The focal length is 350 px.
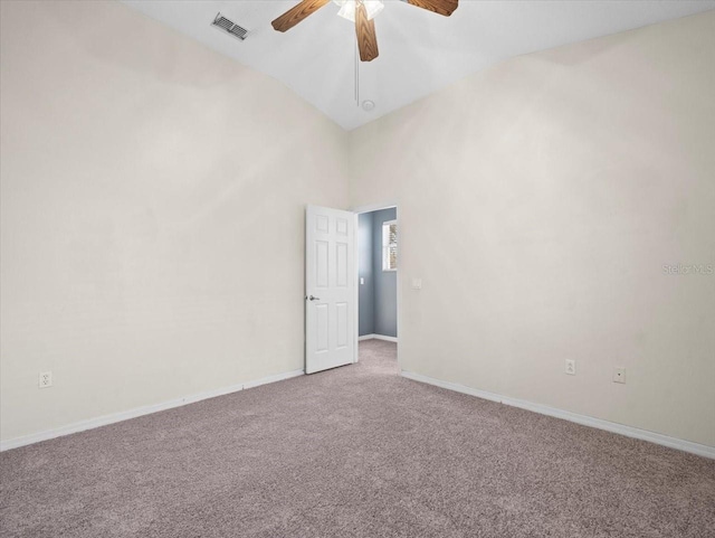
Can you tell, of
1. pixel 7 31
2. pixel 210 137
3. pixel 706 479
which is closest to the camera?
pixel 706 479

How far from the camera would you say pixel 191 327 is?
3.34 m

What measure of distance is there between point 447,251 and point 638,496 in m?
2.39

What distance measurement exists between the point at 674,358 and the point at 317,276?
10.9 feet

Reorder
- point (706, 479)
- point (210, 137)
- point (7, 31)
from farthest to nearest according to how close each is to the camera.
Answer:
point (210, 137)
point (7, 31)
point (706, 479)

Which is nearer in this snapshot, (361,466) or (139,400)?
(361,466)

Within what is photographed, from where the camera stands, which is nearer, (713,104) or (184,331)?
(713,104)

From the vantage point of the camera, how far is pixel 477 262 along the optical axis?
11.4 ft

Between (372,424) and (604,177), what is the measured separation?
2645mm

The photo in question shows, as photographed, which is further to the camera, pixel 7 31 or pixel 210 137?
pixel 210 137

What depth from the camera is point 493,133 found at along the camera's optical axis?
11.0 feet

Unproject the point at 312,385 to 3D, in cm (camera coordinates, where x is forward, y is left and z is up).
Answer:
(379, 49, -126)

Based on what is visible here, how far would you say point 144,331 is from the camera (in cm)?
305

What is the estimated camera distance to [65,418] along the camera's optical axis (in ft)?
8.70

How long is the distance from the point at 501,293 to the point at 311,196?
2.49 m

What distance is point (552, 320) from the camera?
2957 mm

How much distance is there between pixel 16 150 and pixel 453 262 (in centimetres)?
371

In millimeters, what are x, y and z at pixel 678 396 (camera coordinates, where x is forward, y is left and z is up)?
(2389, -2202, -873)

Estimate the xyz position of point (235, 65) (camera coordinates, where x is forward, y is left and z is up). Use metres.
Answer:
(3.65, 1.28, 2.13)

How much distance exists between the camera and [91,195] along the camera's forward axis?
278 cm

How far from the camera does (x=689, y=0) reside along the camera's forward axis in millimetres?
2262

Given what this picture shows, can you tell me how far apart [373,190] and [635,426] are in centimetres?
341

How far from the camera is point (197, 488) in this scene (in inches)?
76.9
